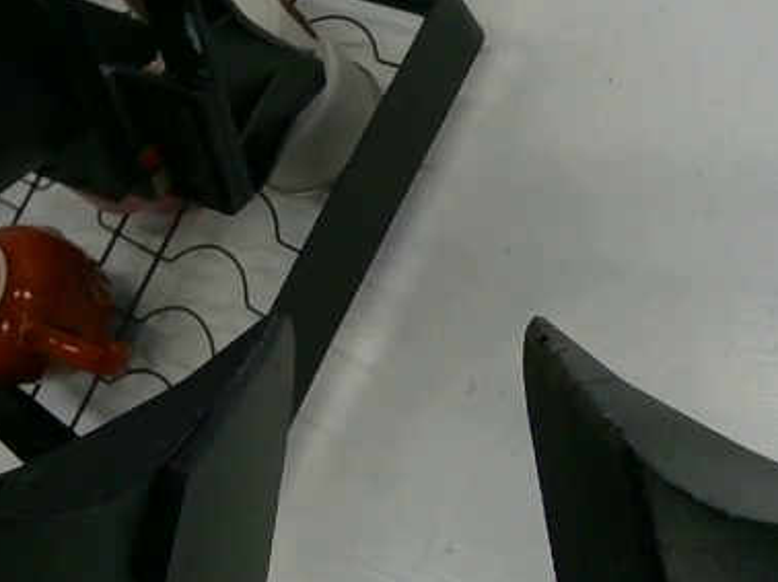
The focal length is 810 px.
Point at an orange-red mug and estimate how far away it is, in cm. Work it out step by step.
Pixel: (21, 301)
Edge pixels: (24, 226), (35, 380)
Span in the image = √((35 - 24)² + (380 - 226)²) = 154 px
Actual span ≈ 7.8 cm
Distance = focal length × actual span / span in the image = 810 × 7.8 / 154 = 41.0 cm
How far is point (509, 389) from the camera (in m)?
0.35
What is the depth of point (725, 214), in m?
0.34
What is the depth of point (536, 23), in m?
0.41
